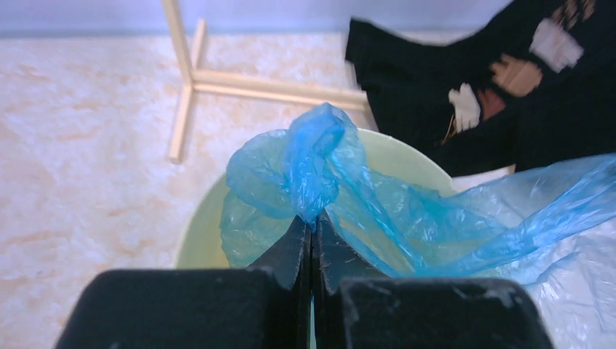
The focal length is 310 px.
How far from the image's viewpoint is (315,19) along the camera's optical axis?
62.7cm

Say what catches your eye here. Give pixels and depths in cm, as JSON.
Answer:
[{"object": "bag", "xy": [312, 163], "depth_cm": 15.0}, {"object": "bin", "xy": [196, 232], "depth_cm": 20.2}]

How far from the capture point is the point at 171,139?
475mm

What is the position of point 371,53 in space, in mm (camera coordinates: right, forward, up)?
(108, 580, 224)

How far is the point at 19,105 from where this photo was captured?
1.467 ft

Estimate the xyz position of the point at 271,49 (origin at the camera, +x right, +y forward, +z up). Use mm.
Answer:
(-78, 584, 234)

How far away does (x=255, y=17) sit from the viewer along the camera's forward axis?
0.59 meters

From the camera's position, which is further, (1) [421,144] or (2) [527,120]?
(1) [421,144]

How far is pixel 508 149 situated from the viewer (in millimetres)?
353

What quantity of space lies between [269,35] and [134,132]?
302 millimetres

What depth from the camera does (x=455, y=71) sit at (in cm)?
61.2

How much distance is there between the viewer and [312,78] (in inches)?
22.71

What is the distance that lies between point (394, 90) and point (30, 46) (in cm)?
58.8

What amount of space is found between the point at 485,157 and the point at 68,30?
2.203 ft

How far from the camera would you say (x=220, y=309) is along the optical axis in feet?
0.10

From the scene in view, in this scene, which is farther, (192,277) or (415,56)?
(415,56)

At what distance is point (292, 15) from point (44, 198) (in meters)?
0.50

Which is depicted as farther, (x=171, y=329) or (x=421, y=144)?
(x=421, y=144)
